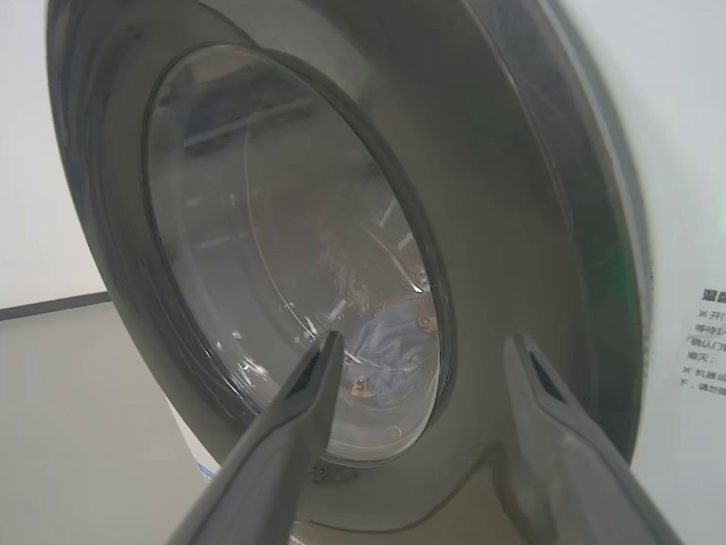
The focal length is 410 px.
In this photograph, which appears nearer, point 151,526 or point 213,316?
point 213,316

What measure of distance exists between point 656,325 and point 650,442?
5.9 centimetres

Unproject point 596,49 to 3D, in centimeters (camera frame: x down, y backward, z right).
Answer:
(-7.7, -13.0, 8.0)

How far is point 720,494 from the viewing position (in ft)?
0.501

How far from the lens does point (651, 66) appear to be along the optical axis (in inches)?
4.81

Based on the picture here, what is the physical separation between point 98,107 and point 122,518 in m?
0.624

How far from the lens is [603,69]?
0.131m

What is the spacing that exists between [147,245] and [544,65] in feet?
1.169

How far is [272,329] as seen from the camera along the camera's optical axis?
0.411m

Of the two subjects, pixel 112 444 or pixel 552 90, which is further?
pixel 112 444

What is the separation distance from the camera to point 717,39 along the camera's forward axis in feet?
0.358

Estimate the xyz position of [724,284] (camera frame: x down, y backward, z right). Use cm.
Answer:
(0.4, -12.9, 12.9)

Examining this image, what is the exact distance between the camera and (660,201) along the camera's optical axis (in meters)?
0.133

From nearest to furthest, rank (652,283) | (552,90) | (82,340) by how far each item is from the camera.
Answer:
1. (552,90)
2. (652,283)
3. (82,340)

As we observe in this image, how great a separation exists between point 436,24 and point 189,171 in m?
0.274

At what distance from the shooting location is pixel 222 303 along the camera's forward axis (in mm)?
402

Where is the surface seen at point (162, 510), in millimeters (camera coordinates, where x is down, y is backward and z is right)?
(365, -651, -305)

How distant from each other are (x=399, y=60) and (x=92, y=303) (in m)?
1.573

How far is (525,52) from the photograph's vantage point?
0.117 m

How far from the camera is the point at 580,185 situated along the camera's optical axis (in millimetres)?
118

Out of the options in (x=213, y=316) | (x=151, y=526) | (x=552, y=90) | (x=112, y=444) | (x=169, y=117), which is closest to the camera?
(x=552, y=90)
